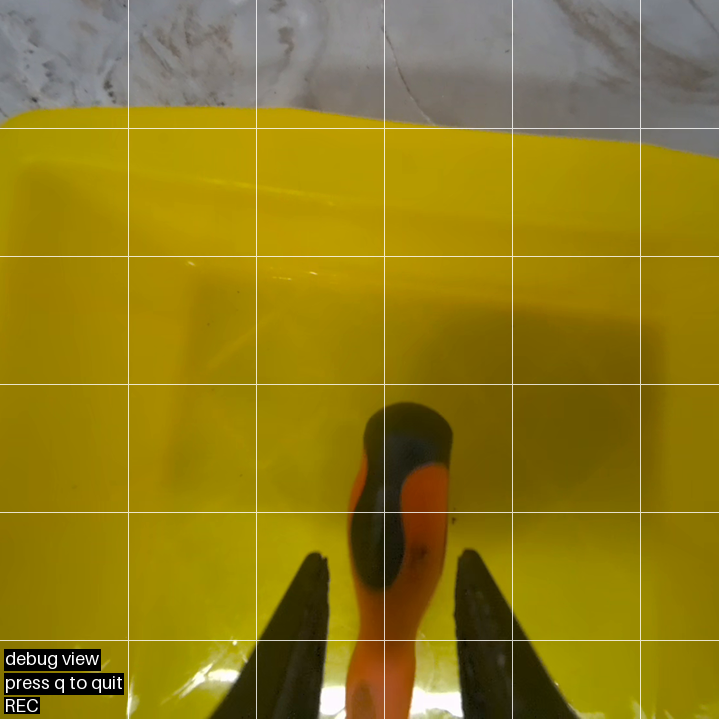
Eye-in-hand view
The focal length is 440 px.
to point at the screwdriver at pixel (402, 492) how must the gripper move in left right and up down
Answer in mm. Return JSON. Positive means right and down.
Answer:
{"right_mm": 3, "down_mm": -26}
